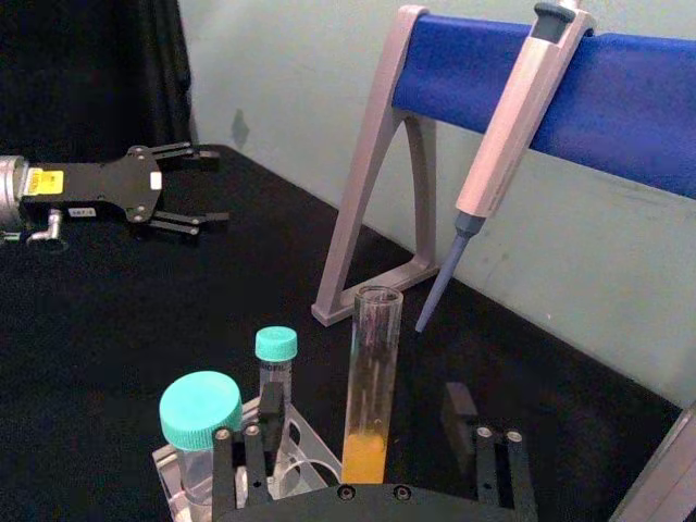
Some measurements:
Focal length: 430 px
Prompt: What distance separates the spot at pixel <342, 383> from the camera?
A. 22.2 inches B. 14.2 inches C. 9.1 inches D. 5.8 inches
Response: B

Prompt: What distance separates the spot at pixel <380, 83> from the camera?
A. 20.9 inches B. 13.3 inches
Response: B

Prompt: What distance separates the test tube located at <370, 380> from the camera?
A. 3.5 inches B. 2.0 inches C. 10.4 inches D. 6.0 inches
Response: D

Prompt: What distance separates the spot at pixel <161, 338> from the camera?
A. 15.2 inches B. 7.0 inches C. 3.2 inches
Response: A

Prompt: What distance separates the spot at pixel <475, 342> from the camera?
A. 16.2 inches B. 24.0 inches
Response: A

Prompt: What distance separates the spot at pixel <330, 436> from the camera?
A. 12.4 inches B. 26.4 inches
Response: A

